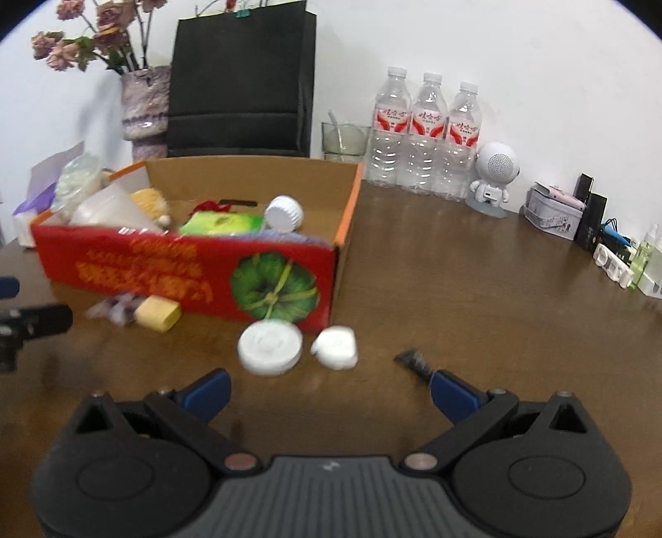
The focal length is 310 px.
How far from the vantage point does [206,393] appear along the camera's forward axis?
0.104 m

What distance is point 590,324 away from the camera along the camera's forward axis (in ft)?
0.833

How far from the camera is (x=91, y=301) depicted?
218 mm

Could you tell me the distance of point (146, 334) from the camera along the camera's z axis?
199 mm

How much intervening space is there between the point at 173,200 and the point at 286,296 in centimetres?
33.5

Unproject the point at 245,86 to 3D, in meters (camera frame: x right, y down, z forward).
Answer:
(-0.141, -0.342, 0.397)

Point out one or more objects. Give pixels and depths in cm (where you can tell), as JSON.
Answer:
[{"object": "round silver tin", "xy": [269, 346], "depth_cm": 19.2}, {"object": "smaller white tin", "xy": [334, 346], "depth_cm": 19.7}, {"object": "white lid", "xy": [284, 213], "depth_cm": 31.3}, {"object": "yellow block", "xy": [157, 313], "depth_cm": 20.2}, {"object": "glass", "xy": [346, 138]}, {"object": "white robot speaker", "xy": [494, 178], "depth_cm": 45.9}]

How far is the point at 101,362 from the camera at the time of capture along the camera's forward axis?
171 millimetres

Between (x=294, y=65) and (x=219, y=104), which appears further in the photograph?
(x=219, y=104)

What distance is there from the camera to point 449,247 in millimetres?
355

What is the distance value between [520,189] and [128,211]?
654 mm

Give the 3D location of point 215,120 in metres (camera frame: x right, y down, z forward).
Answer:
(-0.200, -0.303, 0.433)

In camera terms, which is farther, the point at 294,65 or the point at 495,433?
the point at 294,65

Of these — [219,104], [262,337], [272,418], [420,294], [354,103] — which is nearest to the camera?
[272,418]

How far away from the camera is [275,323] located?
0.679 ft

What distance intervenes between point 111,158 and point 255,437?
0.855m

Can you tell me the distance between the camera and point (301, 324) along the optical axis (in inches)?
8.23

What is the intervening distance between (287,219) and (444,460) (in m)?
0.295
